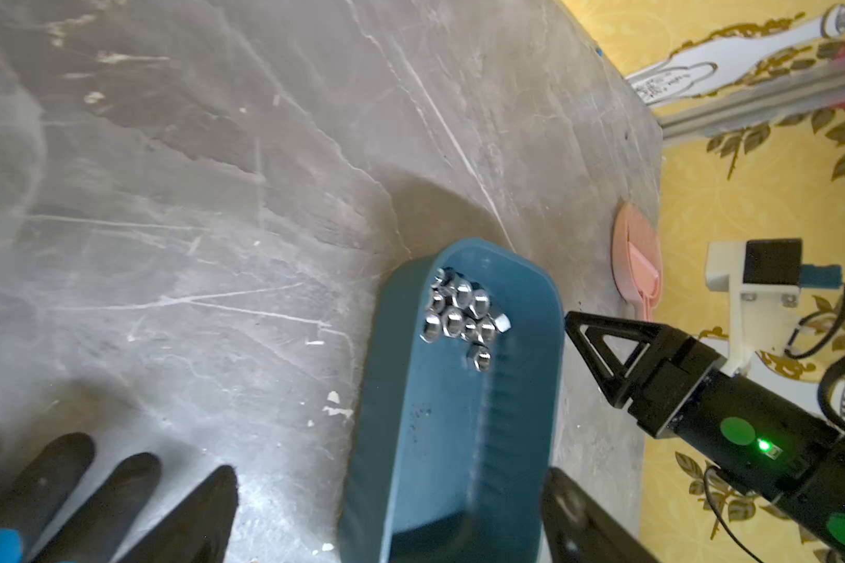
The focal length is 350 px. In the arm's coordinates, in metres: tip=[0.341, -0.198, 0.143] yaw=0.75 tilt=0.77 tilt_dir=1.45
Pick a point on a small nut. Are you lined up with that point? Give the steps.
Small nut: at (479, 356)
Spot straight below the gripper: (244, 380)
Error right in the picture ~ 0.208 m
Error up in the picture ~ -0.010 m (measured in the arm's xy plane; from this camera angle, the point appears above the landing spot)
Picture right, in the arm's axes = (cos(yaw), sin(yaw)) = (cos(0.75), sin(0.75)) = (0.732, 0.682)
Picture up, in the arm's axes = (-sin(yaw), cos(yaw)) = (-0.682, 0.732)
Move = error right * picture right + error up * picture up = 0.208 * (0.732, 0.682) + (-0.010) * (-0.682, 0.732) = (0.159, 0.135) m
Goal = tip + move = (0.341, -0.198) + (0.159, 0.135) = (0.500, -0.063) m
Distance to move = sqrt(0.159**2 + 0.135**2) = 0.209 m
Lined up (within 0.02 m)? 0.209 >= 0.02, so no
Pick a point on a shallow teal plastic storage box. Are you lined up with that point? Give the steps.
Shallow teal plastic storage box: at (440, 524)
Spot straight below the gripper: (244, 380)
Error right in the picture ~ 0.156 m
Error up in the picture ~ -0.137 m
Picture right, in the arm's axes = (cos(yaw), sin(yaw)) = (cos(0.75), sin(0.75)) = (0.732, 0.682)
Picture up, in the arm's axes = (-sin(yaw), cos(yaw)) = (-0.682, 0.732)
Move = error right * picture right + error up * picture up = 0.156 * (0.732, 0.682) + (-0.137) * (-0.682, 0.732) = (0.208, 0.006) m
Goal = tip + move = (0.341, -0.198) + (0.208, 0.006) = (0.549, -0.192) m
Distance to move = sqrt(0.208**2 + 0.006**2) = 0.208 m
Lined up (within 0.02 m)? 0.208 >= 0.02, so no
